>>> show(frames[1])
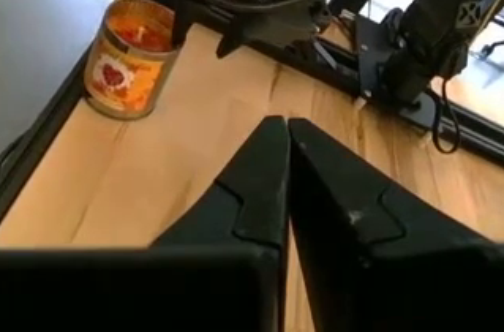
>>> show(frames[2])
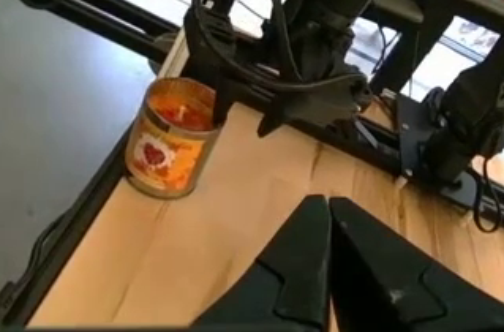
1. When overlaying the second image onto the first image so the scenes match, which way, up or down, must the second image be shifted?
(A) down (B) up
B
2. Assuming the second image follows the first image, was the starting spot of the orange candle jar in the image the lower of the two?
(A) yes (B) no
B
